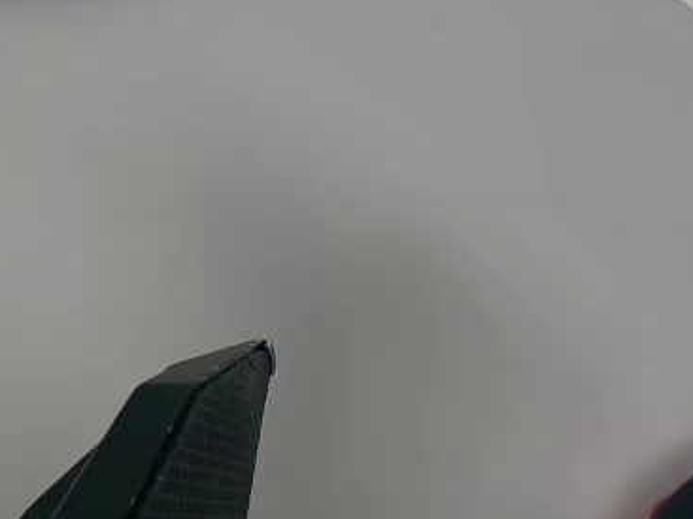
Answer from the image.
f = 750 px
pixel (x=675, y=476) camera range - 220 mm
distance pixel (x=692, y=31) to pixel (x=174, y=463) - 382 mm
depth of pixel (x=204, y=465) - 78 mm
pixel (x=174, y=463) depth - 71 mm
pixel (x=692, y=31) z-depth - 370 mm
